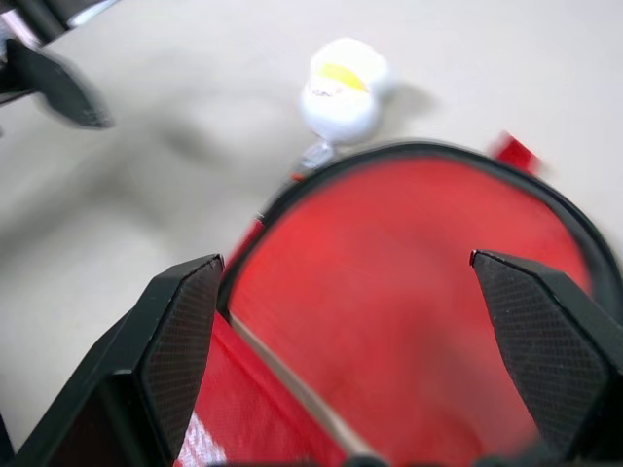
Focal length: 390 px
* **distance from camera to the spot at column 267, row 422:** 173 mm
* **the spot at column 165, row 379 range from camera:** 66 mm
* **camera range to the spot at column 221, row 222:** 265 mm
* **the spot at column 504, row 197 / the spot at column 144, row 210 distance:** 242 mm
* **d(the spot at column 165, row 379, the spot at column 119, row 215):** 256 mm
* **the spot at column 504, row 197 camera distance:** 199 mm
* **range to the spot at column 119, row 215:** 290 mm
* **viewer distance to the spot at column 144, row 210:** 288 mm
